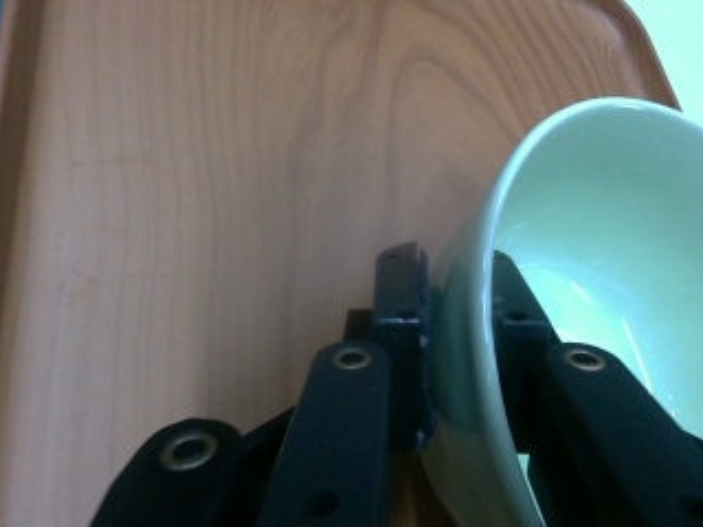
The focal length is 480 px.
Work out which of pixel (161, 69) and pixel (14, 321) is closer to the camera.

Pixel (14, 321).

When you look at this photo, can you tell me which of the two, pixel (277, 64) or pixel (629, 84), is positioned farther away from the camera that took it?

Pixel (629, 84).

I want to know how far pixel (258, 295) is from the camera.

13.2 cm.

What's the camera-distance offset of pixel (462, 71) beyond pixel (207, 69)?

4.0 cm.

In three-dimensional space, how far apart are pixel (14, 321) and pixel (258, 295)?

5.3 cm.

